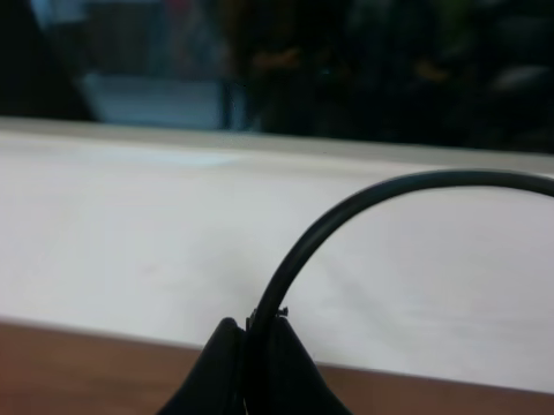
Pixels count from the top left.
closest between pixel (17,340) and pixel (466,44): Pixel (466,44)
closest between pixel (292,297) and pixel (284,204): Pixel (284,204)
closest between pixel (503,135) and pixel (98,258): Pixel (503,135)
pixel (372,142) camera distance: 19.7 in
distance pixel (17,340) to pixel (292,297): 19.7 in
